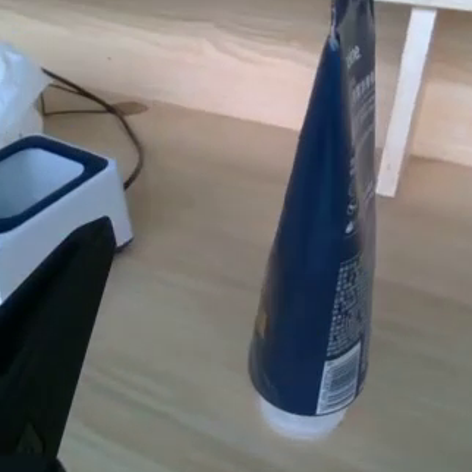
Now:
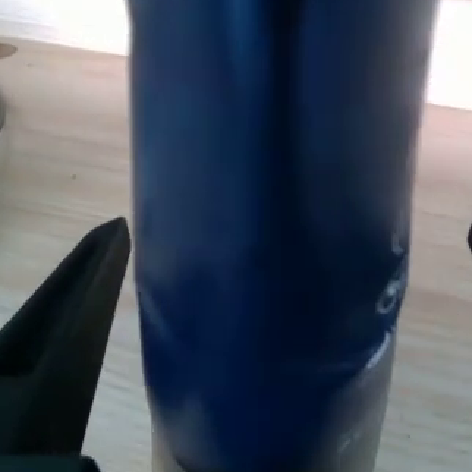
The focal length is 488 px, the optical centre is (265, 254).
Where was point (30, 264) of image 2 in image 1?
[164, 253]
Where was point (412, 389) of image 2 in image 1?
[414, 351]
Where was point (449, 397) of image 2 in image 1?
[438, 359]
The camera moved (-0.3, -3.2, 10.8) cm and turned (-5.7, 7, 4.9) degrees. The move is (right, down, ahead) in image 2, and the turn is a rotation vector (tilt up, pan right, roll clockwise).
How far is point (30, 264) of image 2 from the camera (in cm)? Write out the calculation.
Match in image 1: (164, 253)
Lens distortion: small
Corrected for the turn = (164, 253) rotated by (5.7, -7, -4.9) degrees = (97, 215)
Parallax in x = 97 - 30 = 67 px
Pixels from centre = 97 - 265 = -168 px
Depth = (focal length × move right - pixels from centre × move ahead) / parallax = (488 × (-0.3) - (-168) × 10.8) / 67 = (-146.4 - (-1814.4)) / 67 = 1668 / 67 = 24.9 cm
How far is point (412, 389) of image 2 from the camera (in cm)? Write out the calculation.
Match in image 1: (414, 351)
Lens distortion: small
Corrected for the turn = (414, 351) rotated by (5.7, -7, -4.9) degrees = (355, 289)
Parallax in y = 289 - 389 = -100 px
Pixels from centre = 289 - 254 = 35 px
Depth = (focal length × move down - pixels from centre × move ahead) / parallax = (488 × (-3.2) - 35 × 10.8) / (-100) = (-1561.6 - 378) / (-100) = -1939.6 / (-100) = 19.4 cm
